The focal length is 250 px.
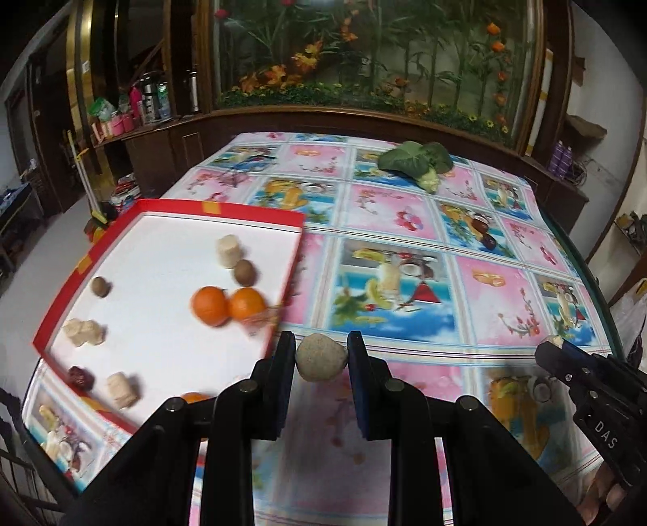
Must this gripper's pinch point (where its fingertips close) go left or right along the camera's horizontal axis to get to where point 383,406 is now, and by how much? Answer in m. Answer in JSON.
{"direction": "right", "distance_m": 0.022}

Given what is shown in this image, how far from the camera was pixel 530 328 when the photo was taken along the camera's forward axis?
0.21 meters

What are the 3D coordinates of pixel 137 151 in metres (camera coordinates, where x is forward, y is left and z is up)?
(1.092, 1.130, 0.754)

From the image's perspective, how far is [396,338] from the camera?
204mm

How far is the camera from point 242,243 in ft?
0.89

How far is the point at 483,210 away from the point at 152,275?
517 millimetres

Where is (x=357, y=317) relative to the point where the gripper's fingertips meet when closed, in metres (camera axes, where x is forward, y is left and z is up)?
(0.088, -0.033, -0.003)

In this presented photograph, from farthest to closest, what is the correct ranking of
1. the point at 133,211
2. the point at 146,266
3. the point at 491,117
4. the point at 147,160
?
1. the point at 147,160
2. the point at 491,117
3. the point at 133,211
4. the point at 146,266

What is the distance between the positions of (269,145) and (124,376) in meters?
0.52

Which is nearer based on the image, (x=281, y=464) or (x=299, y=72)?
(x=281, y=464)

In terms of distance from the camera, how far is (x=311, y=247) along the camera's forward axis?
0.28m

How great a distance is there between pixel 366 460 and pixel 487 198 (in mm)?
507

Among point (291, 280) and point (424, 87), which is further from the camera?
point (424, 87)

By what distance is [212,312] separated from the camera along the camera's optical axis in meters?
0.18

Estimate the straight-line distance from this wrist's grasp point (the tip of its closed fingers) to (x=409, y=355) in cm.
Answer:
10.2

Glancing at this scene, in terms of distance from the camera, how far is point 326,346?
11.9 cm

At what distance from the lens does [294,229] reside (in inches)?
11.34

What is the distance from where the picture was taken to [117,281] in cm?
21.5

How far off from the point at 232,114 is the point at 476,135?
129.5cm

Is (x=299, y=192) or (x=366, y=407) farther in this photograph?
(x=299, y=192)

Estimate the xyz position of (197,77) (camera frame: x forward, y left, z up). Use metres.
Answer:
(0.928, 0.675, 1.080)

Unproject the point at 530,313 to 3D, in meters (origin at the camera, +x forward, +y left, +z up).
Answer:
(0.221, -0.256, -0.048)

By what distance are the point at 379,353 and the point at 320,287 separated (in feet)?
0.28

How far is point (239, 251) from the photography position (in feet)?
0.79

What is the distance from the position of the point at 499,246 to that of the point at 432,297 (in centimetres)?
18.1

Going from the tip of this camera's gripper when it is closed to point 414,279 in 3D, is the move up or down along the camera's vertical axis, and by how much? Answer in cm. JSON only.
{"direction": "up", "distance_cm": 2.9}

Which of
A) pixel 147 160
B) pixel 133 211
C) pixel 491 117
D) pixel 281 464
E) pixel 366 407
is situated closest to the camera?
pixel 366 407
